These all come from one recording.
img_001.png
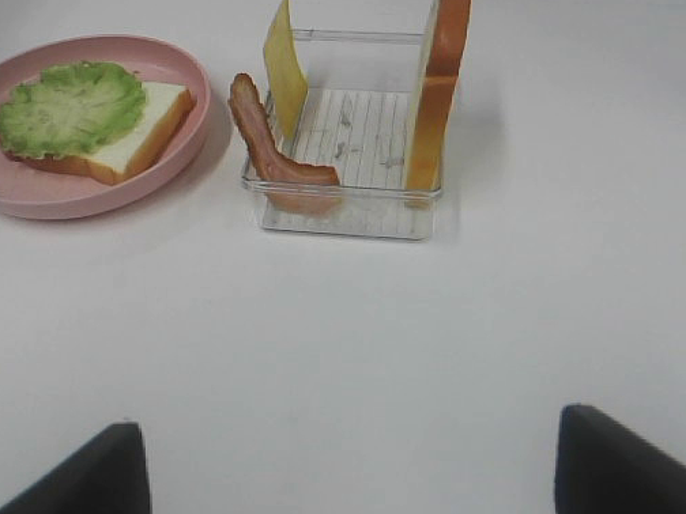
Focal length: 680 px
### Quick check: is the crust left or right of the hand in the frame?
right

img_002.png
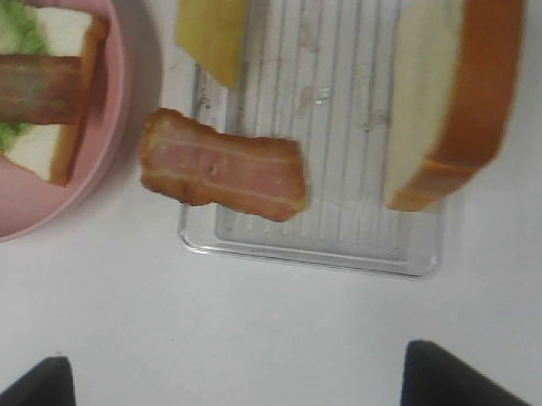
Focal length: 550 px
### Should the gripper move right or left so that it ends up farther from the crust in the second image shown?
left

